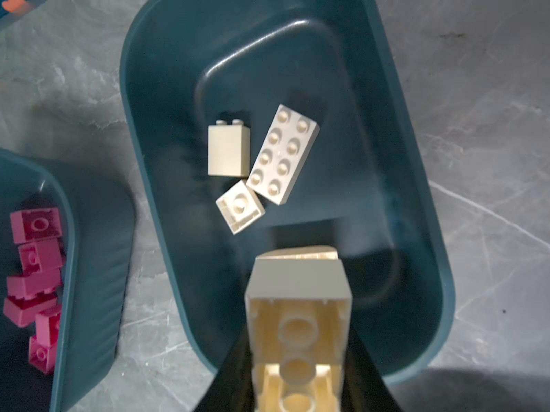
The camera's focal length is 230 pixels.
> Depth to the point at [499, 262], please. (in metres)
~0.152 m
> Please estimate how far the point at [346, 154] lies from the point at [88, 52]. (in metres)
~0.294 m
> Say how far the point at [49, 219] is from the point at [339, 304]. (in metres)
~0.358 m
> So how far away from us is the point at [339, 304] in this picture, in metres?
~0.064 m
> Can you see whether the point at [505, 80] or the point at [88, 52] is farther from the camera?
the point at [88, 52]
